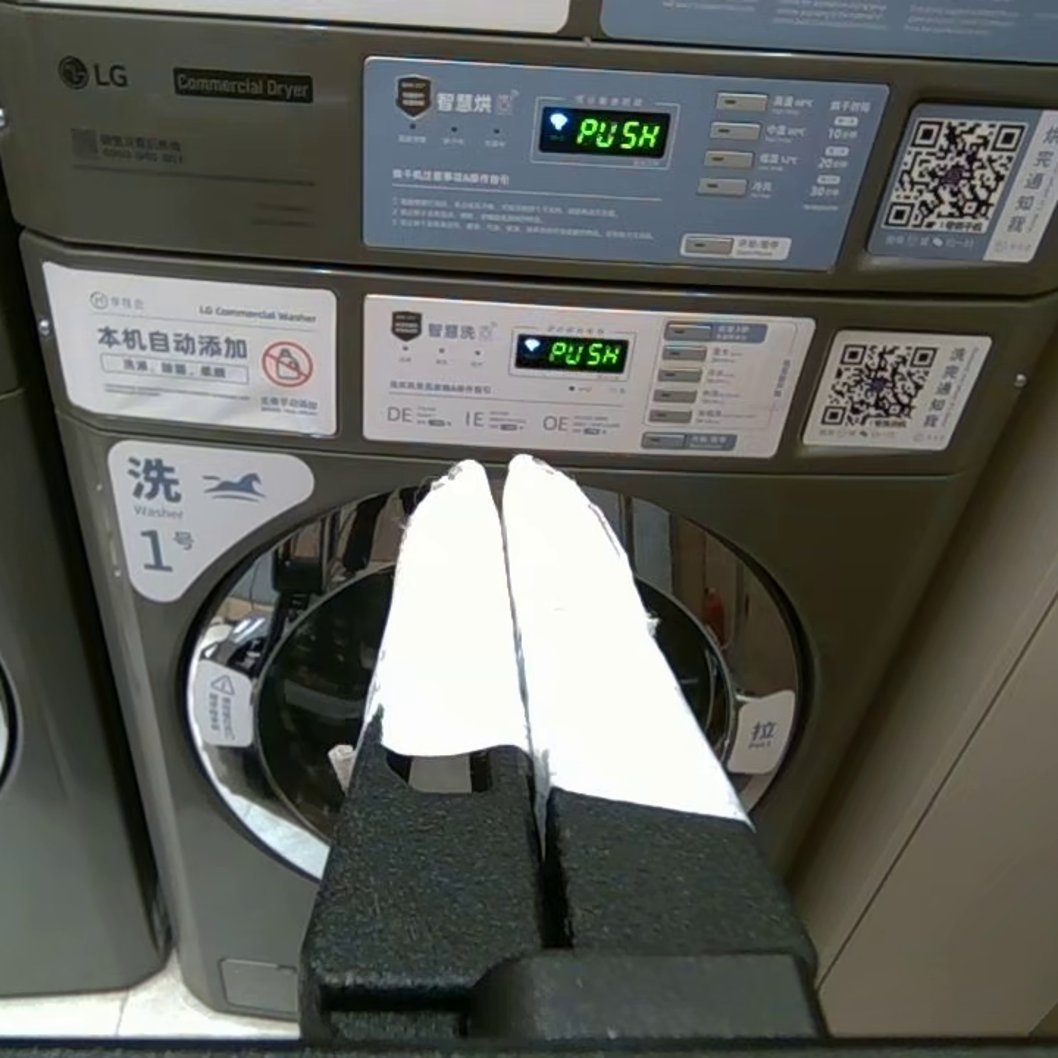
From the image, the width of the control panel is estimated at 101 mm.
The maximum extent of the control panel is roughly 276 mm.
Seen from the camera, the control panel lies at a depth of 523 mm.
